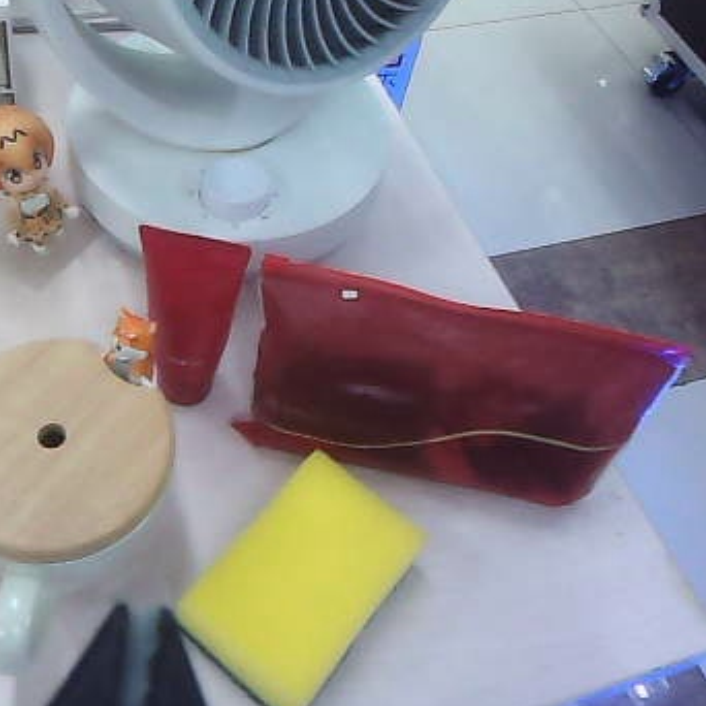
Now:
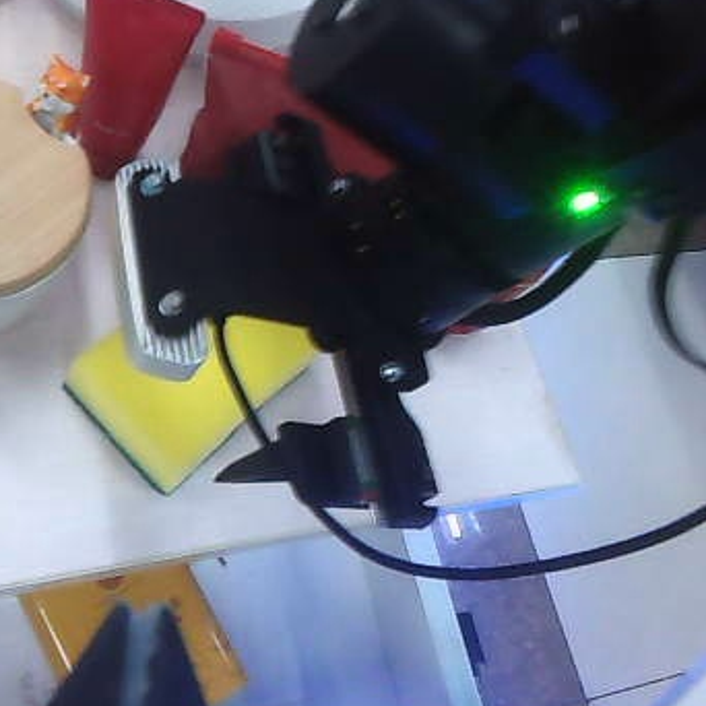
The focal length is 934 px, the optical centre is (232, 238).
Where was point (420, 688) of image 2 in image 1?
out of view
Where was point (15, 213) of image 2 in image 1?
[105, 464]
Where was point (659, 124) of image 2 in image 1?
moved
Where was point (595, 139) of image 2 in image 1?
moved
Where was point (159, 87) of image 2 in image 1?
[222, 316]
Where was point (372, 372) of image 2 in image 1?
moved
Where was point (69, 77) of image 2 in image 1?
[137, 326]
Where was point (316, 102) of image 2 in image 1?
moved
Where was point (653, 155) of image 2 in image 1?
moved
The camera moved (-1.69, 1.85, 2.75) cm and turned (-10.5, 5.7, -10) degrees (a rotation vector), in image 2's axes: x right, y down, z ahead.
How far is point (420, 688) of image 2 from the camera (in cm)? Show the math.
In image 1: out of view, so can't triangulate
Depth ≈ 51.6 cm
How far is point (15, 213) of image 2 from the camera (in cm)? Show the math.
In image 1: (105, 464)
Lens distortion: small
With the camera's turn undone = (105, 464) rotated by (10.5, -5.7, 10) degrees = (-9, 259)
Disparity in y = 259 - 213 = 46 px
Pixels from centre = 259 - 238 = 21 px
Depth = (focal length * move down - pixels from centre * move ahead) / disparity = (934 * 1.85 - 21 * 2.75) / 46 = (1727.9 - 57.75) / 46 = 1670.15 / 46 = 36.3 cm
